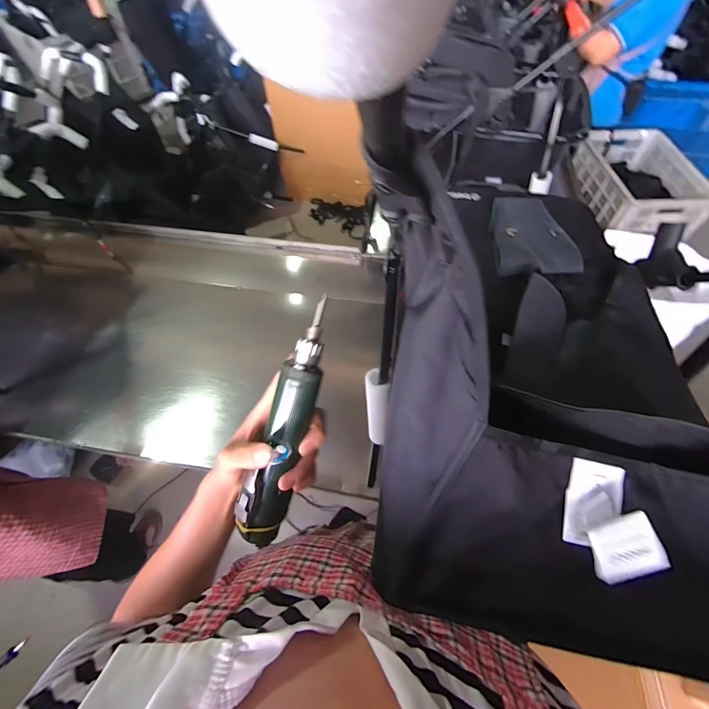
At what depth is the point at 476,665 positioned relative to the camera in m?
0.227

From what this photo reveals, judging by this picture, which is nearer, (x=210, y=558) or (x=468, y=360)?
(x=468, y=360)

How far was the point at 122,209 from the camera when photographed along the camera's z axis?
151.0 centimetres

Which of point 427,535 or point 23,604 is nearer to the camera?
point 427,535

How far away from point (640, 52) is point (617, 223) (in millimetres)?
725

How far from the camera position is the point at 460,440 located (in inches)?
10.49

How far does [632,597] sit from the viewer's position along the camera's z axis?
0.305 m

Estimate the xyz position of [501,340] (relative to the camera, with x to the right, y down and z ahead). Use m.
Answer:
(0.211, -0.021, 0.504)

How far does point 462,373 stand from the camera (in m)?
0.265

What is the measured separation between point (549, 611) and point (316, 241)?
2.182 m

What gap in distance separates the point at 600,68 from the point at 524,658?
6.304 feet

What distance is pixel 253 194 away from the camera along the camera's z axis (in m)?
2.089

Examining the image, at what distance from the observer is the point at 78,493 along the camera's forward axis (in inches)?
34.30

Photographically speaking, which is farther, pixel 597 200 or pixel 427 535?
pixel 597 200

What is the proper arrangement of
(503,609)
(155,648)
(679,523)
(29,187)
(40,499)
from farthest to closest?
(29,187) → (40,499) → (679,523) → (503,609) → (155,648)

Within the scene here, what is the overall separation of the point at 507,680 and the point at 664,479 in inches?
9.05

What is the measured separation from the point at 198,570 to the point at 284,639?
0.215 m

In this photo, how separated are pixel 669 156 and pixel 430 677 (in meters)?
1.849

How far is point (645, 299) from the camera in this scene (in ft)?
1.689

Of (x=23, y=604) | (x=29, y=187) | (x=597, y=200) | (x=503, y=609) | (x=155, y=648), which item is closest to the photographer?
(x=155, y=648)

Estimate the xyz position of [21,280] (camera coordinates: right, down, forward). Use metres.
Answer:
(-1.043, -0.232, 1.100)

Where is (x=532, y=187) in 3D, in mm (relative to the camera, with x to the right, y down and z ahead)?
(478, -447, 939)

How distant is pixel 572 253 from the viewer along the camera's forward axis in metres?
0.571
